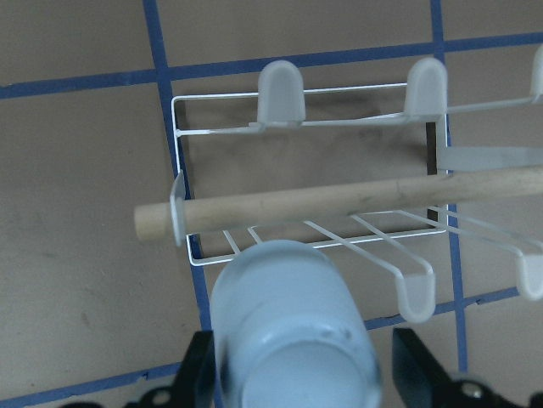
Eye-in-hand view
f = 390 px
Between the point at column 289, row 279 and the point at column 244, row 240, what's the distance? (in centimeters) ~16.8 centimeters
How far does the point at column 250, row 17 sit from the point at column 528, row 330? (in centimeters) ~40.4 centimeters
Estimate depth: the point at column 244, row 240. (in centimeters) ~33.2 centimeters
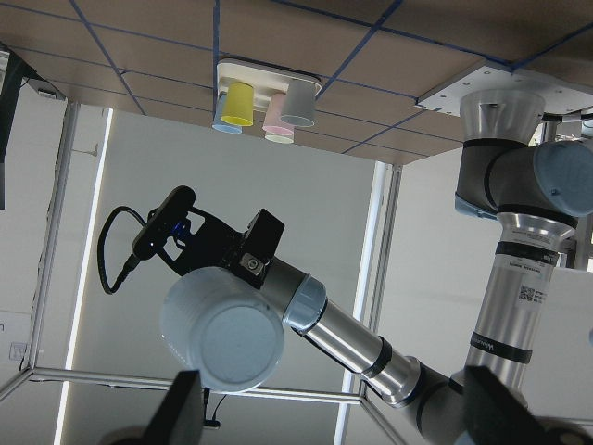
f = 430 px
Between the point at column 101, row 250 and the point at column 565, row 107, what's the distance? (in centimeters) ~84.3 centimeters
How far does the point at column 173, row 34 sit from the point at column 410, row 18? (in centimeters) ~43.0 centimeters
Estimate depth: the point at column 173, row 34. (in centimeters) ~79.0 centimeters
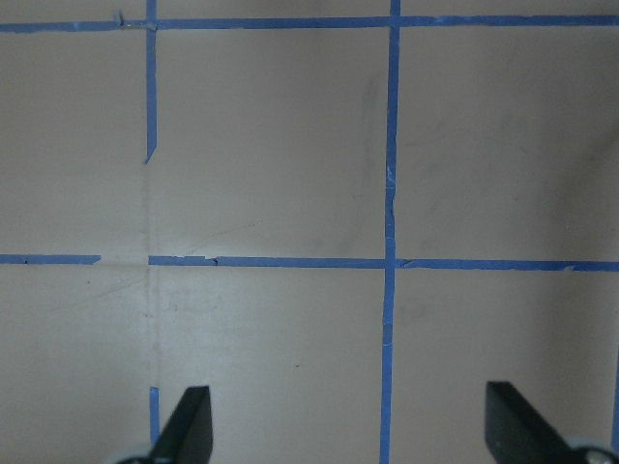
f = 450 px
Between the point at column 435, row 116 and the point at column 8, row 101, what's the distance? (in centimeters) ~43.8 centimeters
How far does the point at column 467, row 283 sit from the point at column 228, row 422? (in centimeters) ~29.1 centimeters
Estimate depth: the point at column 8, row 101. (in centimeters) ~46.3 centimeters
